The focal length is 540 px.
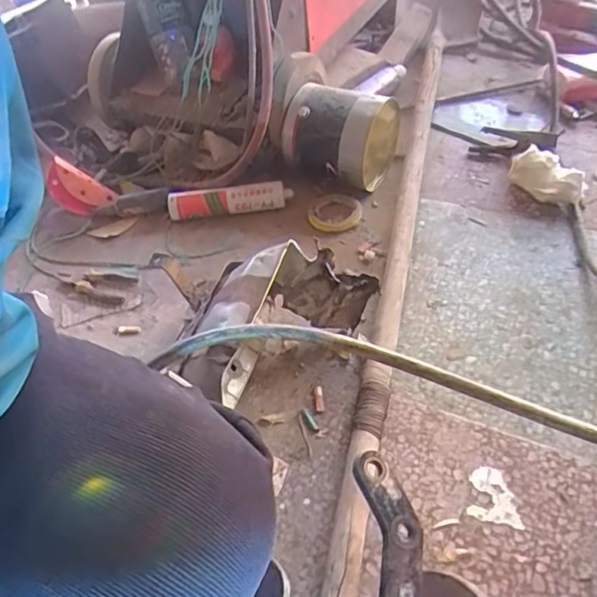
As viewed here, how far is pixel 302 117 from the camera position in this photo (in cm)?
93.7

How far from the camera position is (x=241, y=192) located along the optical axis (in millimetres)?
954

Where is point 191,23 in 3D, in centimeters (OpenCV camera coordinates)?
(-20.7, -53.1, 103.7)

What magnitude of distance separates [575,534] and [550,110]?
3.066 ft

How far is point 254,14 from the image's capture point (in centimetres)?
88.7

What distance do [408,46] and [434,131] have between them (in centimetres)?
45.9

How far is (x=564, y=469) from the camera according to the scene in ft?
1.98

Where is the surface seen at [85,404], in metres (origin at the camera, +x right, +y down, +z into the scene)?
(-0.109, 0.054, 0.275)

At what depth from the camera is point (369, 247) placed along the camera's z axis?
883 millimetres

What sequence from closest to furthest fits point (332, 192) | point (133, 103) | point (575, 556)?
point (575, 556) → point (332, 192) → point (133, 103)

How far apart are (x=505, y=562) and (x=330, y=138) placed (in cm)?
69.0

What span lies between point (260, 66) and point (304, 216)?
25.8 cm

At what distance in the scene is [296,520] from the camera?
1.949 ft

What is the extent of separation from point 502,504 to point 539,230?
0.48 m

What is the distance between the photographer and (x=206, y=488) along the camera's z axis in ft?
0.84

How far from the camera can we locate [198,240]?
3.080 ft

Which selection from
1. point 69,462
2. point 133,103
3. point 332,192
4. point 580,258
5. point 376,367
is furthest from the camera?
point 133,103

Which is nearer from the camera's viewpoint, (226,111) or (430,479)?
(430,479)

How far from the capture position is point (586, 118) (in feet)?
3.58

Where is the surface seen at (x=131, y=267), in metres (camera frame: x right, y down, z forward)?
(-0.281, -0.052, 0.906)

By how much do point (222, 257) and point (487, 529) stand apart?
0.56 meters

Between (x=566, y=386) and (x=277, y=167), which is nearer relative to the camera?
(x=566, y=386)

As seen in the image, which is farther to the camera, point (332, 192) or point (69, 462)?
point (332, 192)
